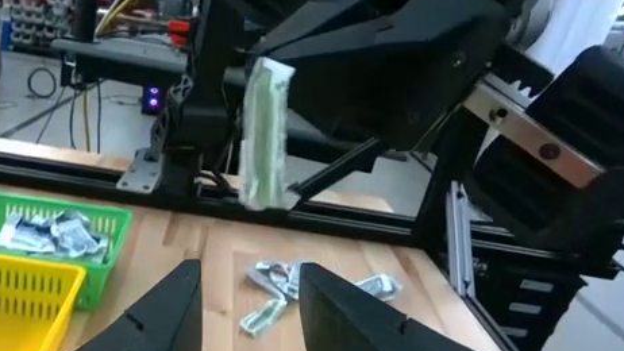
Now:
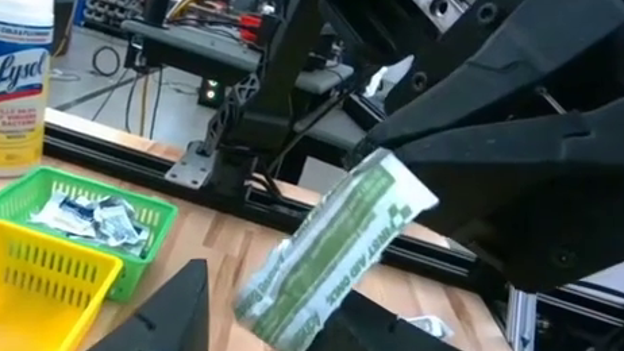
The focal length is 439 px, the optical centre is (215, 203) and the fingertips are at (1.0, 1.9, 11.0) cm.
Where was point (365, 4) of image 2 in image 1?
out of view
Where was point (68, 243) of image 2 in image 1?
[29, 260]
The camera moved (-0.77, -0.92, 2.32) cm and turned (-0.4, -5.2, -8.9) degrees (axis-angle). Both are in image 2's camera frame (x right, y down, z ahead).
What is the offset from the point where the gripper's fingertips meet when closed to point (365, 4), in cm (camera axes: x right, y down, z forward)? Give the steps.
Same point in image 1: out of view, so can't triangulate
Depth by eye: about 17.1 cm
Right of the camera = (x - centre x) * depth / focal length = (365 - 215) * 17.1 / 439 = 5.8 cm
Down from the camera = (y - centre y) * depth / focal length = (4 - 203) * 17.1 / 439 = -7.8 cm
From the fingertips = (right, down, depth) - fingertips = (5.8, -7.8, 17.1) - (1.0, 1.9, 11.0) = (4.8, -9.7, 6.1) cm
Is that point where the fingertips would close? no
